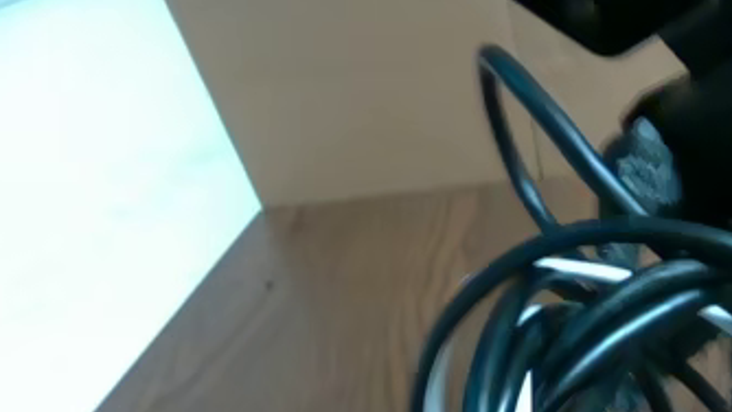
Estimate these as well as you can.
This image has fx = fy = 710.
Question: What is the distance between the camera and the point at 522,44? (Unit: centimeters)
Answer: It's roughly 83.2 centimeters from the lens.

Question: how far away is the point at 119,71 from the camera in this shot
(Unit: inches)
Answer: Depth: 34.0 inches.

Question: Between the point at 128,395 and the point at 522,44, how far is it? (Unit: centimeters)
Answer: 57.4 centimeters or so.

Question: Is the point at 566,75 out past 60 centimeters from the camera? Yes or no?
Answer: Yes

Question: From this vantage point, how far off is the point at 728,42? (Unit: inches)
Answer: The camera is 7.3 inches from the point at 728,42.

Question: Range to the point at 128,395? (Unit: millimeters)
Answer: It's 761 millimeters away.

